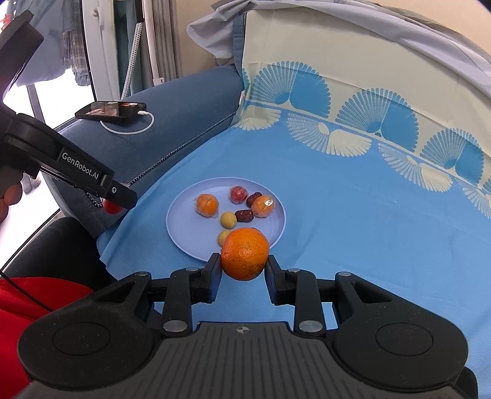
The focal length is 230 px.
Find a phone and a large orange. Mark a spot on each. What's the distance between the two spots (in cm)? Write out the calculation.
Phone: pixel (106, 111), depth ≈ 36.5 cm
Large orange: pixel (246, 247), depth ≈ 13.1 cm
Difference in the image plane ≈ 34.3 cm
Depth difference = 36.5 - 13.1 = 23.4 cm
Total distance = √(difference in the image plane² + depth difference²) = √(34.3² + 23.4²) = 41.5 cm
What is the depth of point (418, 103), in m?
0.48
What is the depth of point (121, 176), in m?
0.37
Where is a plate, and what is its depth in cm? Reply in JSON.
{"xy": [195, 233], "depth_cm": 36.6}
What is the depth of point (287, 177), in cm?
48.9
